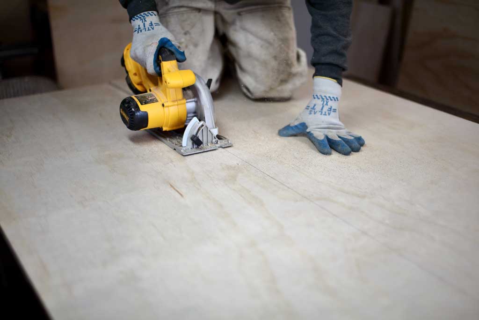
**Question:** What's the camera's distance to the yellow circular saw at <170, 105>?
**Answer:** Roughly 1.6 metres

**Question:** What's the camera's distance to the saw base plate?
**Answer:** Roughly 1.6 metres

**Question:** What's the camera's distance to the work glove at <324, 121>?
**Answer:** Roughly 1.6 metres

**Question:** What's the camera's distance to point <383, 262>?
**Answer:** Roughly 1.2 metres

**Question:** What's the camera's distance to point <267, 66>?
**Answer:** Roughly 1.9 metres

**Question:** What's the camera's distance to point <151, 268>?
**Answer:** Roughly 1.2 metres

